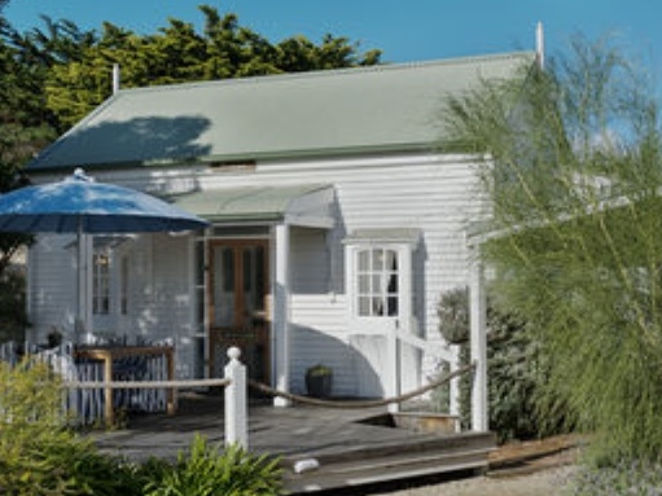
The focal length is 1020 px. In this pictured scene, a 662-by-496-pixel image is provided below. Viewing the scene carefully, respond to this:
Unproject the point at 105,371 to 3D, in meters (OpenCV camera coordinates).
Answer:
(-2.30, 1.26, 10.47)

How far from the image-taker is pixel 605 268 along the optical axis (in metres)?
7.04

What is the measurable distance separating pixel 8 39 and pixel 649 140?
27.3 m

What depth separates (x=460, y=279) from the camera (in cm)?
1341

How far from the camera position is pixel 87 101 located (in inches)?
1119

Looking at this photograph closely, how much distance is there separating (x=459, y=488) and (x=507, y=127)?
360cm

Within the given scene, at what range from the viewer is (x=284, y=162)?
14471mm

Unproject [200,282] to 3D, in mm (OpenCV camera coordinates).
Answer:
(-1889, 505, 14768)

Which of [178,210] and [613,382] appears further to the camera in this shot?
[178,210]

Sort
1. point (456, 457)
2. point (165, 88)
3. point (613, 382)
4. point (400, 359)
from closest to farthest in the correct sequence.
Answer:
point (613, 382)
point (456, 457)
point (400, 359)
point (165, 88)

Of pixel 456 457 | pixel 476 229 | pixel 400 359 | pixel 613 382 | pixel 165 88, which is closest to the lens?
pixel 613 382

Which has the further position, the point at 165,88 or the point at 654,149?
the point at 165,88

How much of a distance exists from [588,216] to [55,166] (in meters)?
10.5

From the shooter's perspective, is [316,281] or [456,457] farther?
[316,281]

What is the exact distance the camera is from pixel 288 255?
12.9 meters

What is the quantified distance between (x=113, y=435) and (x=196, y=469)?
213 cm

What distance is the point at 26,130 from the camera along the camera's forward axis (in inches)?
989

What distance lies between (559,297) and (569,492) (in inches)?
58.9

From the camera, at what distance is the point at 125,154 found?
15.6 metres

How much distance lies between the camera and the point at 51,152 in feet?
53.2

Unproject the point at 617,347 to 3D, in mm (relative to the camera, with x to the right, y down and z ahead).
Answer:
(1913, 667, 6815)

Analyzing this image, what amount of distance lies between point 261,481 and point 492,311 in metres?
4.76

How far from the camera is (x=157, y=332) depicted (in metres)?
15.1
